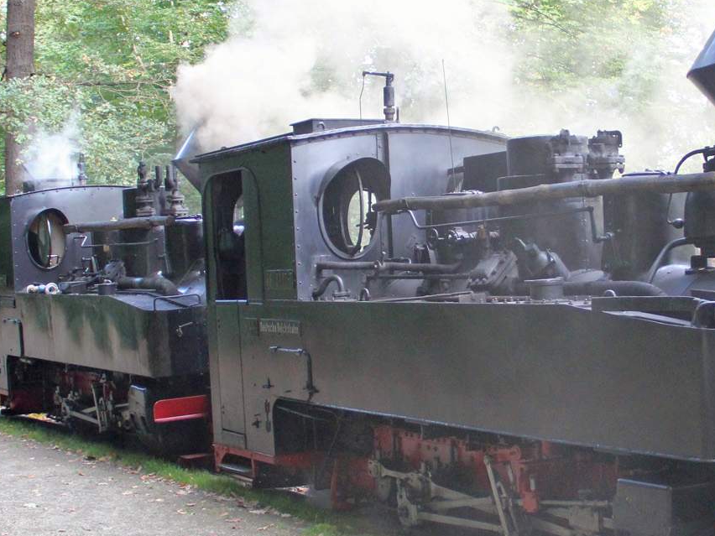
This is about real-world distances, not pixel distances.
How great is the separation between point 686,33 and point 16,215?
9.34 meters

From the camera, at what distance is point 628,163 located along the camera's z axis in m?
16.6

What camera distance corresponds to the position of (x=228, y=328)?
8.81 metres

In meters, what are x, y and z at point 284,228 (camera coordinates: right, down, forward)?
(-0.48, -0.26, 7.80)

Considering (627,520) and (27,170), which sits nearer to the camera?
(627,520)

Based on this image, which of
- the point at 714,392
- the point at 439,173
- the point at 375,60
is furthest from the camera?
the point at 375,60

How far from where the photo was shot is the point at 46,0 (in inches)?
972

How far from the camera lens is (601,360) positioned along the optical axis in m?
5.21

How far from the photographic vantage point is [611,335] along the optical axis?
5147mm

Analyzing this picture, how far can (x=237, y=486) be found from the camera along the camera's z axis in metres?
9.50

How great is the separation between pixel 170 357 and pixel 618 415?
583cm

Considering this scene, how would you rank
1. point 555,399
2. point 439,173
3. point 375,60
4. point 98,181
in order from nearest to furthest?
point 555,399 < point 439,173 < point 375,60 < point 98,181

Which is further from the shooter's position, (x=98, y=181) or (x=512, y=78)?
(x=98, y=181)

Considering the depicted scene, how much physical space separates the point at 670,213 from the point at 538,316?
1.31 metres

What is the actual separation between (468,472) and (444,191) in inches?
83.6

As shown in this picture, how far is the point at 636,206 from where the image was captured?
632cm

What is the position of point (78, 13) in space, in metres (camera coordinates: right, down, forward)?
(-5.40, -4.97, 23.48)

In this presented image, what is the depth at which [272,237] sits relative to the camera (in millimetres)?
7989

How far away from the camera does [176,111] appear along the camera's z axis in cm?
1588

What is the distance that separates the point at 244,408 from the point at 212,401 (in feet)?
2.23

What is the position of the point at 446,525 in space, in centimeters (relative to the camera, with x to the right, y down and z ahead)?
(58, 168, 750)

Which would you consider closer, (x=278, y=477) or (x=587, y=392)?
(x=587, y=392)

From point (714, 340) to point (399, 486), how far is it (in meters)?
3.06
